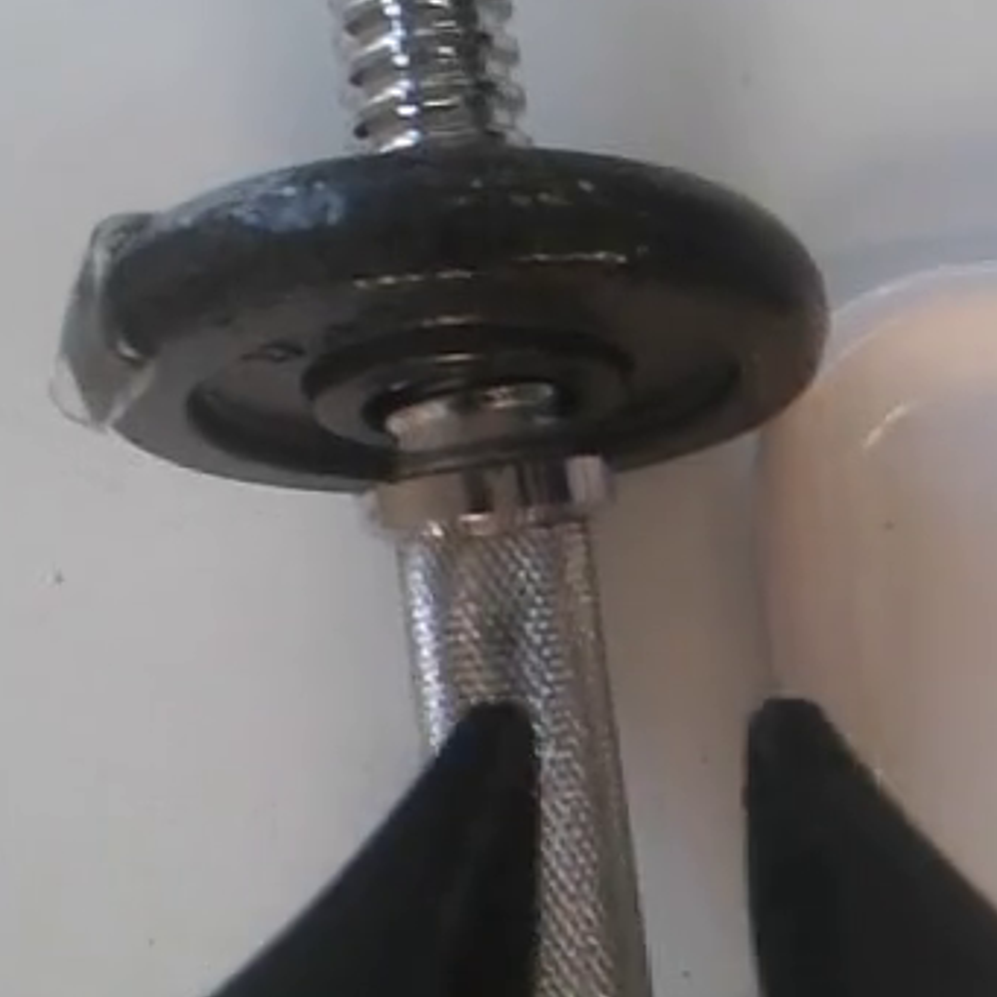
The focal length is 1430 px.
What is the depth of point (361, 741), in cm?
22.4
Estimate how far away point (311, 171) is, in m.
0.141
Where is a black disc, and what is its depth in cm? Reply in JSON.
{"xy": [249, 328], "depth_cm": 14.6}
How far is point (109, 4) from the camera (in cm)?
24.1
